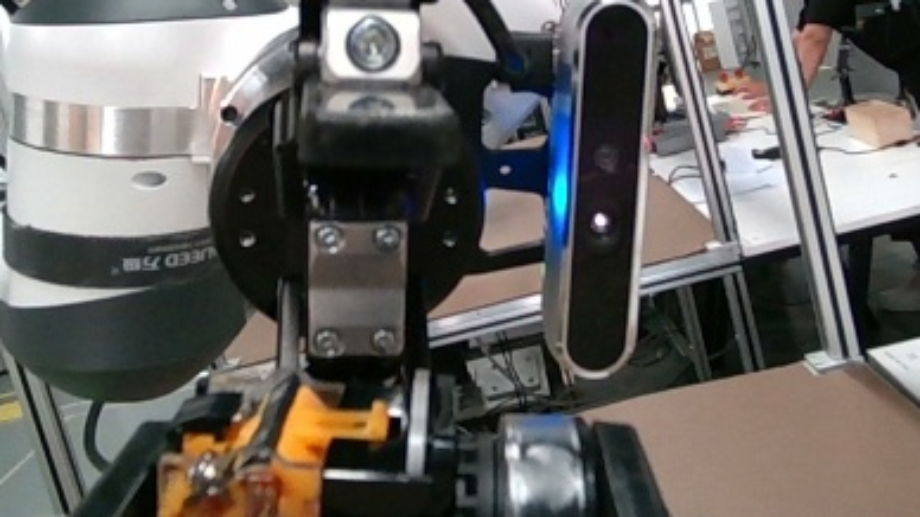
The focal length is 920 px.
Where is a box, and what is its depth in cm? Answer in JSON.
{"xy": [878, 122], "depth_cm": 265.1}
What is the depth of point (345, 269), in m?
0.156
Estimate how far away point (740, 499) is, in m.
1.045
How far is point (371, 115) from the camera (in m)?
0.148
